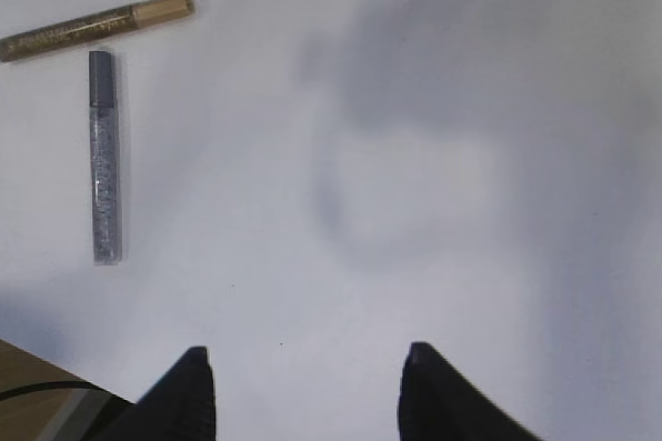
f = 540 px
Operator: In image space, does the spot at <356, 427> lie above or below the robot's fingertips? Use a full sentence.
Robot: The spot at <356, 427> appears below the robot's fingertips in the picture.
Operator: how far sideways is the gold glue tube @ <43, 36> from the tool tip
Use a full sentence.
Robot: The left/right displacement of the gold glue tube @ <43, 36> relative to the tool tip is 15.3 centimetres left.
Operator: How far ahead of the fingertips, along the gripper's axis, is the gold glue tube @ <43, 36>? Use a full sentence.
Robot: The along-axis distance from the fingertips to the gold glue tube @ <43, 36> works out to 26.1 centimetres.
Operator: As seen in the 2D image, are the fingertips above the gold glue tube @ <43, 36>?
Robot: No.
